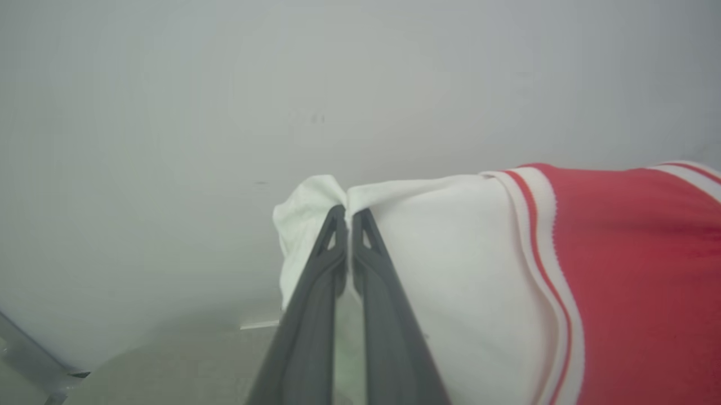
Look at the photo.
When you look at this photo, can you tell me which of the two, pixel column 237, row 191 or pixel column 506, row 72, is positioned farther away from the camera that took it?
pixel column 237, row 191

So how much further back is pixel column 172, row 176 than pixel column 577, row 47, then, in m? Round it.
about 0.07 meters

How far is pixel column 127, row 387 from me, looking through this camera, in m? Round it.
about 0.32 meters

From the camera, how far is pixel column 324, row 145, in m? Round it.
about 0.42 meters

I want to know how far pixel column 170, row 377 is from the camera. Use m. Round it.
about 0.33 meters

